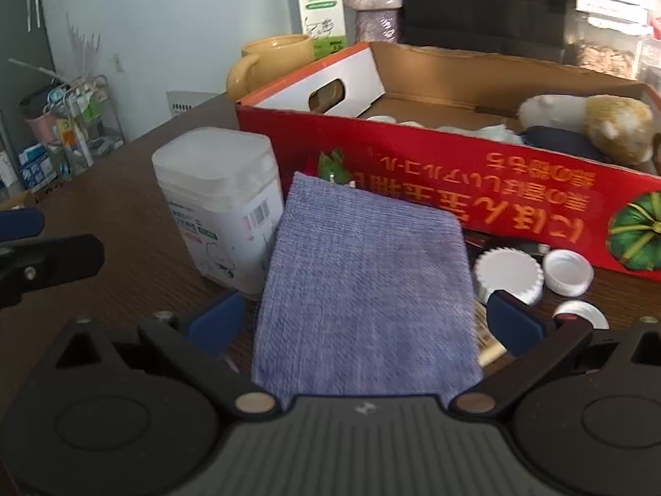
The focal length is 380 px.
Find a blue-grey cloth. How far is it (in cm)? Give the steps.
Position in the image: (367, 310)
Opposite edges: (266, 283), (474, 327)
Size in pixels = √((474 − 266)² + (327 − 283)²) = 213 px
True size ≈ 9.4 cm
Depth = focal length × true size ÷ size in pixels = 380 × 9.4 ÷ 213 = 16.8 cm
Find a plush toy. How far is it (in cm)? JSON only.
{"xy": [619, 125], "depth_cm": 23.4}
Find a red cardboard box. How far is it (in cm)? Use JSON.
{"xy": [642, 223], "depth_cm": 16.8}
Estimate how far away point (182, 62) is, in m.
1.067
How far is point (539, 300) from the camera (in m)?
0.181
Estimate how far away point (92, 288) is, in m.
0.208
